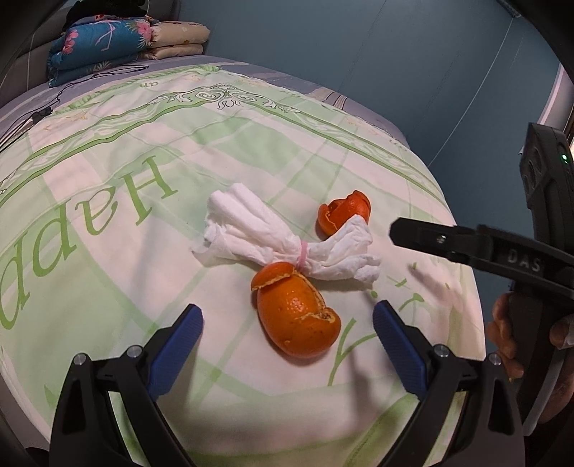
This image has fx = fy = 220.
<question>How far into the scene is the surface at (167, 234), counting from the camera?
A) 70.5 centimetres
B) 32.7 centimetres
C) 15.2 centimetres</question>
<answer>C</answer>
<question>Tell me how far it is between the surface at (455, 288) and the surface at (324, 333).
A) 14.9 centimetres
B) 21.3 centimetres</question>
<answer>B</answer>
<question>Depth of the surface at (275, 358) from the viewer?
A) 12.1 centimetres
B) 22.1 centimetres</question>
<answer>A</answer>
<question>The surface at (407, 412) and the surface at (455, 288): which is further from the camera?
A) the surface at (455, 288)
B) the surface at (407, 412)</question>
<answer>A</answer>
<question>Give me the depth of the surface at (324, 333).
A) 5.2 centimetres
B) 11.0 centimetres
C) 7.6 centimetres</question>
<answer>B</answer>
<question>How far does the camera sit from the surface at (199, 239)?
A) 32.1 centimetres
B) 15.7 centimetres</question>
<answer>B</answer>
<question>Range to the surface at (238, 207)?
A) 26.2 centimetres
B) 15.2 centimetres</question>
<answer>B</answer>
